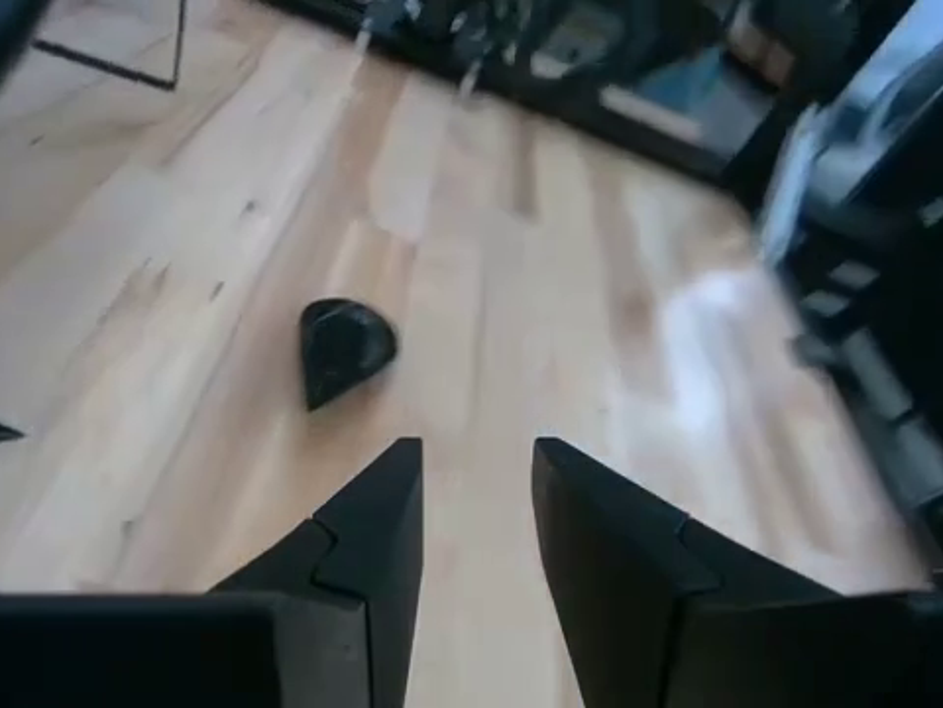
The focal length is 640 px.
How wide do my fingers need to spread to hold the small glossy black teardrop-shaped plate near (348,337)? The true width of the small glossy black teardrop-shaped plate near (348,337) is 4.5 cm.
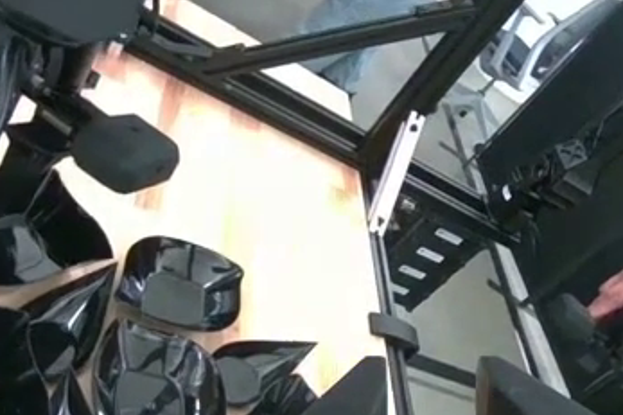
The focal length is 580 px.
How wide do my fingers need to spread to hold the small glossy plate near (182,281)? The true width of the small glossy plate near (182,281) is 8.5 cm.
